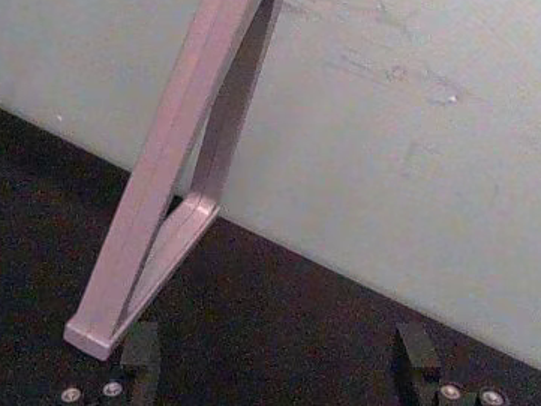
Question: For this image, determine the depth of pixel (336, 225). Use centimeters. A rough figure will do.
Answer: Around 44 centimeters.

Question: Pixel (477, 355) from pixel (218, 44), distance, in centimeters? A rough figure will do.
Answer: Around 30 centimeters.

Question: Compare the depth of pixel (218, 44) and pixel (477, 355). Which is farther?
Answer: Pixel (477, 355).

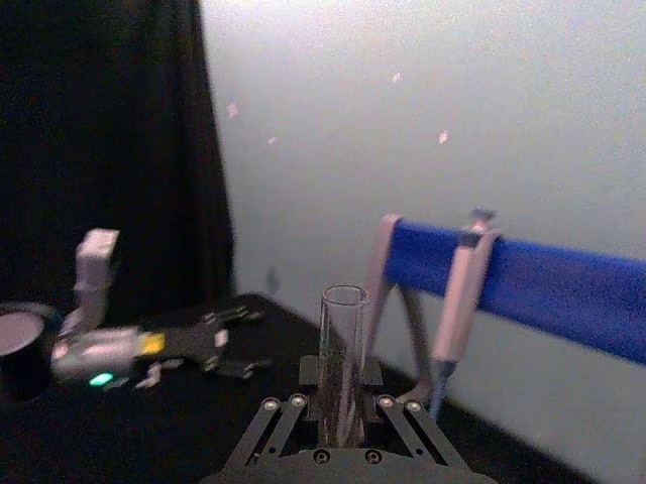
Question: For this image, determine the depth of pixel (117, 291). Use centimeters. A rough figure will do.
Answer: Around 101 centimeters.

Question: Pixel (208, 228) from pixel (461, 298), distance, in centimeters? A rough figure will do.
Answer: Around 84 centimeters.

Question: Compare the depth of pixel (58, 447) and pixel (208, 228). Which is farther?
Answer: Pixel (208, 228).

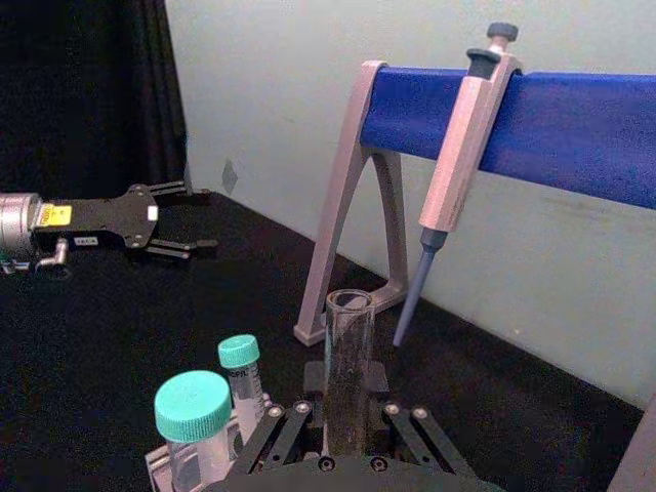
Question: For this image, determine the depth of pixel (289, 81). Use centimeters. A rough figure will do.
Answer: Around 62 centimeters.

Question: Pixel (467, 370) from pixel (141, 449), distance, in centimeters? A rough figure will do.
Answer: Around 29 centimeters.

Question: Compare the depth of pixel (544, 246) and pixel (141, 449). Which is farther?
Answer: Pixel (544, 246).

